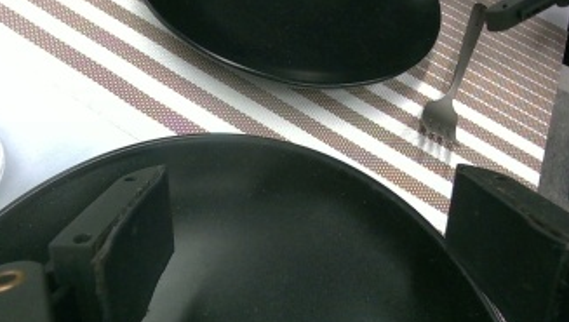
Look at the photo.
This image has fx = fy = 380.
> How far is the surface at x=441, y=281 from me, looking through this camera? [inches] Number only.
6.1
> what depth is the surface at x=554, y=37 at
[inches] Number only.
13.0
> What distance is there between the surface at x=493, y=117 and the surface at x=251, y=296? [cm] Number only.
21.0
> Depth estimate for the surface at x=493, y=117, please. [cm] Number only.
26.2
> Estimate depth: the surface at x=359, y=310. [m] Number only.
0.155
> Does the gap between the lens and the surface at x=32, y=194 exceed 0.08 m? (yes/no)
yes
